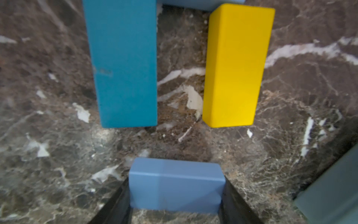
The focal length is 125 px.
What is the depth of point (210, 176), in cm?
8.1
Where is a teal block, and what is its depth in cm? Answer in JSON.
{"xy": [124, 63], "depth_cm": 6.0}
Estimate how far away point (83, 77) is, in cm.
7.1
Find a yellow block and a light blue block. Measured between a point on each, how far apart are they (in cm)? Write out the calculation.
Yellow block: pixel (236, 65), depth ~ 7.0 cm
Light blue block: pixel (174, 182), depth ~ 7.9 cm
Offset across the image ~ 7.4 cm
Depth offset = 7.9 - 7.0 = 0.9 cm
Total distance = sqrt(offset across the image**2 + depth offset**2) = sqrt(7.4**2 + 0.9**2) = 7.5 cm
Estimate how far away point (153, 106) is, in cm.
6.8
